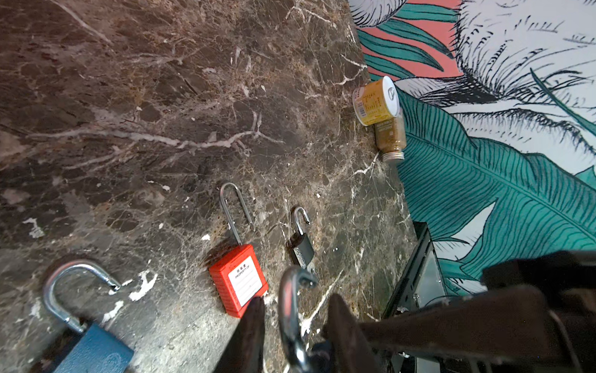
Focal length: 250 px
> Find the real distance, not the image one, between the surface at [452, 304] and the surface at [492, 90]. In millimeters, please. No need to be exact. Digits only.
598
> If I drew a straight line from the surface at [114, 113] to the surface at [544, 11], how long would it be? In millimeters, please. No need to be exact. Digits only.
686
> Estimate depth: the surface at [98, 289]. In millimeters, please. No need to be exact. Digits only.
175
> does the surface at [544, 11] sit further than 300 mm away from the lens
Return a boolean.
true
> The surface at [127, 358] is how far from the camera? In millimeters, please. No need to be exact. Digits only.
173
> What is the distance between the camera and the surface at [492, 90]? In millimeters, please. No need to be exact. Digits only.
524
